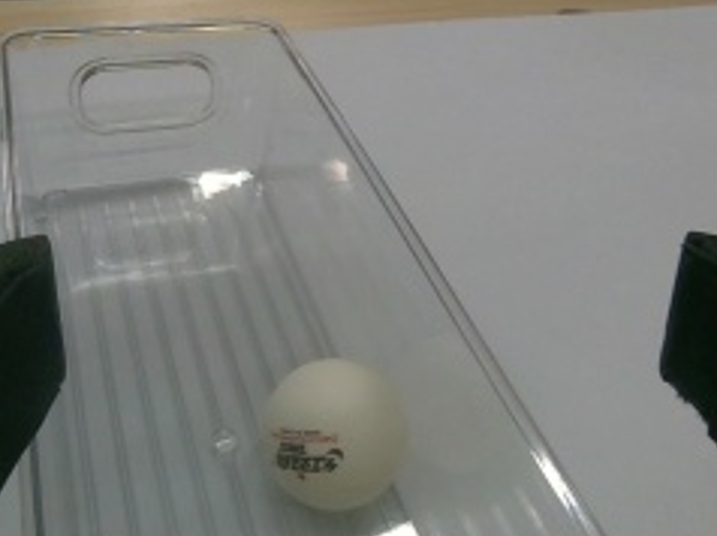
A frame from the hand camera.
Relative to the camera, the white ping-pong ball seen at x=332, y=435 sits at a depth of 16.5 cm.
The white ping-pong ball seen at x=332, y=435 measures 3.6 cm across.
